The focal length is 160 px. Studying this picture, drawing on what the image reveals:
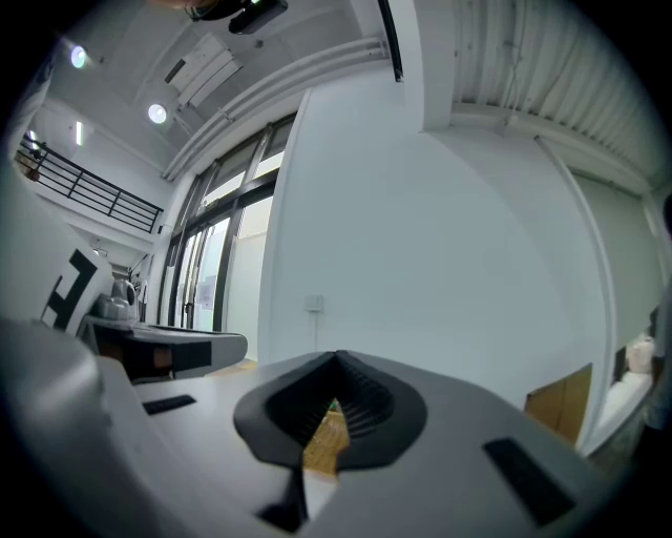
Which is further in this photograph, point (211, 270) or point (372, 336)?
point (211, 270)

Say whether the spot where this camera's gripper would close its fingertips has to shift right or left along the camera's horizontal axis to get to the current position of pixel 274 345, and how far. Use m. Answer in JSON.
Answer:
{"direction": "left", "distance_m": 0.350}

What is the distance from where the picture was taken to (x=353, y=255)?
0.793 meters

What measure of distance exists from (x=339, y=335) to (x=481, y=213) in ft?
3.114

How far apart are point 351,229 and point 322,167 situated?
58.8 centimetres

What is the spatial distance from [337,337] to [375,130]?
146.4 centimetres

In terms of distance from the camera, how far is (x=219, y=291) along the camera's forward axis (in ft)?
4.897

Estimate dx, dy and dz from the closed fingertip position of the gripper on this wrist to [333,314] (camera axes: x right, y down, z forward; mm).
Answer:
(-13, 160, 648)

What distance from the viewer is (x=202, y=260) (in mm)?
1846

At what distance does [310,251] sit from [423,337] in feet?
2.339

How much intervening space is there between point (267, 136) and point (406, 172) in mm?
2850

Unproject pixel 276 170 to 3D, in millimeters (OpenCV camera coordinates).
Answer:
(-695, -1146, 1565)

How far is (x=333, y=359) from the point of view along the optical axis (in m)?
0.100

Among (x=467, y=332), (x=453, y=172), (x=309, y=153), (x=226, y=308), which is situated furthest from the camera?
(x=226, y=308)

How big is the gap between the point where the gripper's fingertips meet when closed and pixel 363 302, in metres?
0.635

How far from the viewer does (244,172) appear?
207.5 centimetres

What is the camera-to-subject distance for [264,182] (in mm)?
1584

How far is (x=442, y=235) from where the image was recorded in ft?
2.194

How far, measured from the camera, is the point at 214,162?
9.072ft

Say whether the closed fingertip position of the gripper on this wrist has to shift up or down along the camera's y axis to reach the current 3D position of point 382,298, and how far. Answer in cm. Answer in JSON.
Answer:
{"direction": "down", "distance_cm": 7.4}

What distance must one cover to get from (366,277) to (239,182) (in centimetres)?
250.5

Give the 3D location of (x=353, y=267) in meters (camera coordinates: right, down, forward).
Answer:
(0.078, -0.018, 0.779)

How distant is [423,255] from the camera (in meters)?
0.679

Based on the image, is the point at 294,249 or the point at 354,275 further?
the point at 294,249

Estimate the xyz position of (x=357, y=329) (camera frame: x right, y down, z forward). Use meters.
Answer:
(0.092, 0.269, 0.700)

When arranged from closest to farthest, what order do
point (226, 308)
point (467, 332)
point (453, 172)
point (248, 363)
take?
point (467, 332), point (453, 172), point (248, 363), point (226, 308)

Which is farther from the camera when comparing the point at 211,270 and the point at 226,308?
the point at 211,270
